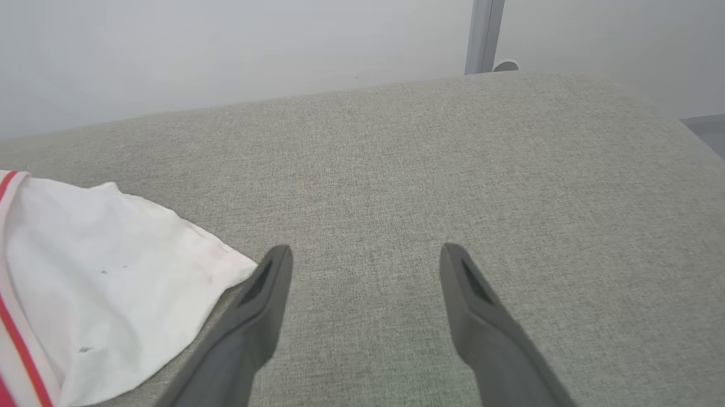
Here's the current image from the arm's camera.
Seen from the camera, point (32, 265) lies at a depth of 17 cm.
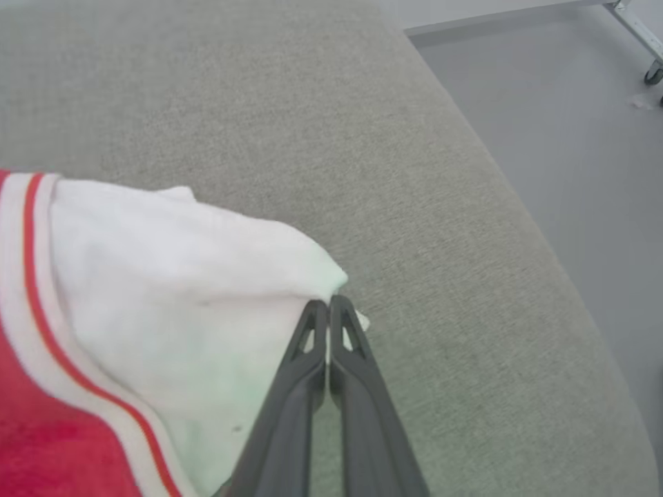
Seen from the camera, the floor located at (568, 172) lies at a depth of 68 cm.
